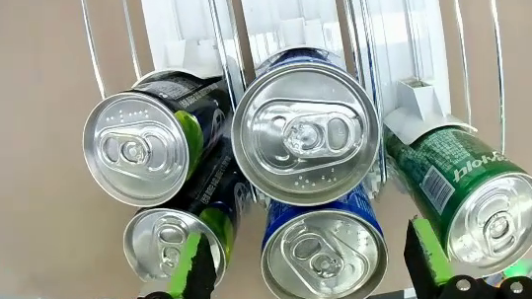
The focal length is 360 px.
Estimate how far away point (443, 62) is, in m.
0.243
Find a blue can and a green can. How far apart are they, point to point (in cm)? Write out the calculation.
Blue can: at (324, 251), depth: about 13.4 cm
Green can: at (482, 201), depth: about 12.5 cm
Gap across the image: about 6.6 cm
Depth gap = 13.4 - 12.5 = 0.9 cm
Distance = sqrt(gap across the image^2 + depth gap^2) = sqrt(6.6^2 + 0.9^2) = 6.7 cm
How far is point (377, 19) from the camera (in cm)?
23.7
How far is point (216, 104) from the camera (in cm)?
20.3
